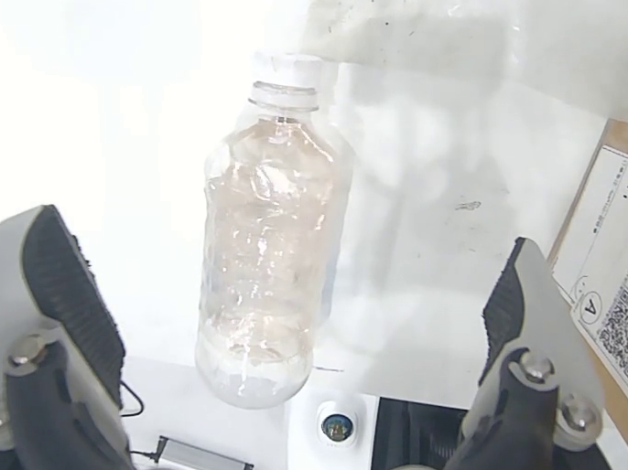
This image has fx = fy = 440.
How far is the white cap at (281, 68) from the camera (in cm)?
18.8
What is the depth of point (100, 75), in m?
0.23
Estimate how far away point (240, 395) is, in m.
0.23
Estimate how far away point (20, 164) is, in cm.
26.1
